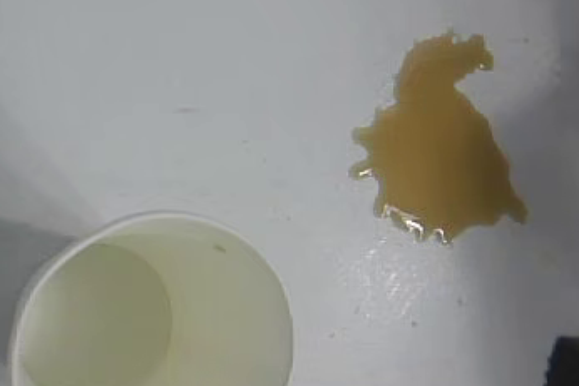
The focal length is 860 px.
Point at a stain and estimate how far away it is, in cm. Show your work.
Location: (437, 166)
Edges: (408, 53), (450, 239)
Span in pixels = sqrt((450 - 408)^2 + (239 - 53)^2) = 191 px
Actual span: about 7.1 cm
Distance = focal length * actual span / span in pixels = 860 * 7.1 / 191 = 32.0 cm
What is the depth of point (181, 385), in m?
0.265
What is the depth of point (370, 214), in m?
0.311
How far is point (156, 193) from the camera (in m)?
0.279
